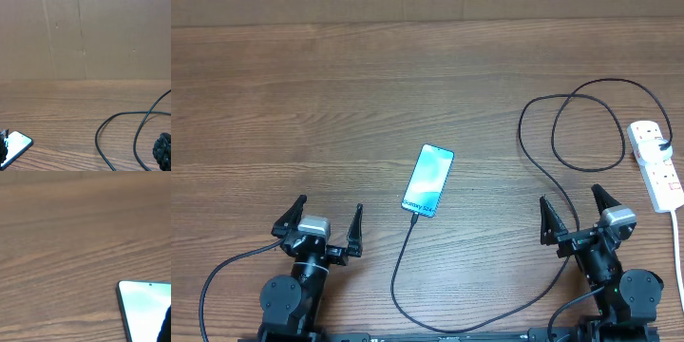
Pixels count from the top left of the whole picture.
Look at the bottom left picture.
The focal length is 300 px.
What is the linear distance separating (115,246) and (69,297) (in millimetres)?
129

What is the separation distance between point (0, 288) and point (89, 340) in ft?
0.384

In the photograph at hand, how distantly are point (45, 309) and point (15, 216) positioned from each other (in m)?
0.214

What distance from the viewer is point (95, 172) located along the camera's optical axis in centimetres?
67.0

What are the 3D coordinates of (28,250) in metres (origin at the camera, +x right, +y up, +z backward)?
(-0.079, 0.008, -0.416)

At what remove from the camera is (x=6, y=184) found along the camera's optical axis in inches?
23.47

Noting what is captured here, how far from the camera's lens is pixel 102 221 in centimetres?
50.5

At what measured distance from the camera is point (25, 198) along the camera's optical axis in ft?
1.802

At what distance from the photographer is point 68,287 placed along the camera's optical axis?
36.6 cm

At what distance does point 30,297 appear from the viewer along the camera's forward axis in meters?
0.342

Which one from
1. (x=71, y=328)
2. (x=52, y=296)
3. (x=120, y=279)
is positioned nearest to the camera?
(x=71, y=328)

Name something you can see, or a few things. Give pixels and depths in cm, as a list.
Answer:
- phone (150, 326): 32.6 cm

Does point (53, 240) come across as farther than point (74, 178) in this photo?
No

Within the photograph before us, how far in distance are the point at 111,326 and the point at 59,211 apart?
0.254 m

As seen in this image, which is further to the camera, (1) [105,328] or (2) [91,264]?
(2) [91,264]

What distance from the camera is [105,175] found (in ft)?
2.229

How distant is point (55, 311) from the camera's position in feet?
1.088

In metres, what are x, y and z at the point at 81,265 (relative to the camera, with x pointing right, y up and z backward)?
(-0.007, -0.011, -0.404)
